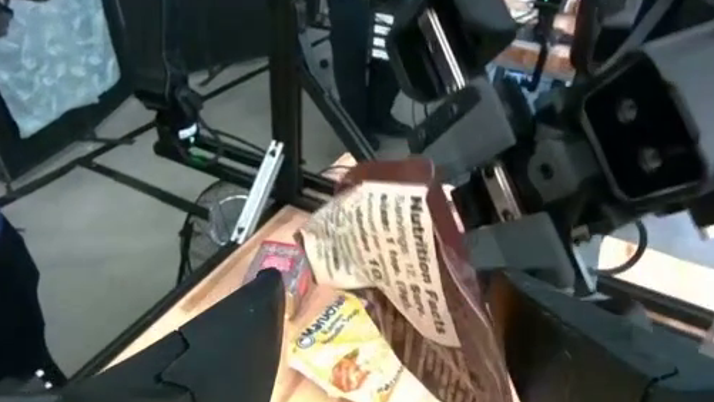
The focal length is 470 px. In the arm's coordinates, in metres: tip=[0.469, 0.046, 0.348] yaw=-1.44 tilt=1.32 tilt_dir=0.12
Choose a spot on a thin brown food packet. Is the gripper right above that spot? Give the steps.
Thin brown food packet: pixel (415, 255)
Going straight down, the gripper lands at: (399, 293)
Error right in the image ~ 0.003 m
Error up in the image ~ -0.001 m
Image right, in the arm's axes = (cos(yaw), sin(yaw)) = (cos(-1.44), sin(-1.44)) = (0.130, -0.991)
Image up, in the arm's axes = (-sin(yaw), cos(yaw)) = (0.991, 0.130)
Move = error right * image right + error up * image up = 0.003 * (0.130, -0.991) + (-0.001) * (0.991, 0.130) = (-0.001, -0.003) m
New position = tip + move = (0.469, 0.046) + (-0.001, -0.003) = (0.468, 0.043) m
Length of the move = sqrt((-0.001)**2 + (-0.003)**2) = 0.003 m
Lined up (within 0.02 m)? 0.003 < 0.02, so yes
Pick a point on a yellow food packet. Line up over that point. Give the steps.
Yellow food packet: pixel (342, 354)
Going straight down, the gripper lands at: (399, 293)
Error right in the image ~ -0.014 m
Error up in the image ~ 0.221 m, ignoring height (the point only appears below the landing spot because of the viewpoint)
Image right, in the arm's axes = (cos(yaw), sin(yaw)) = (cos(-1.44), sin(-1.44)) = (0.130, -0.991)
Image up, in the arm's axes = (-sin(yaw), cos(yaw)) = (0.991, 0.130)
Move = error right * image right + error up * image up = -0.014 * (0.130, -0.991) + 0.221 * (0.991, 0.130) = (0.217, 0.043) m
New position = tip + move = (0.469, 0.046) + (0.217, 0.043) = (0.686, 0.089) m
Length of the move = sqrt(0.217**2 + 0.043**2) = 0.221 m
Lined up before the move (within 0.02 m)? 0.221 >= 0.02, so no
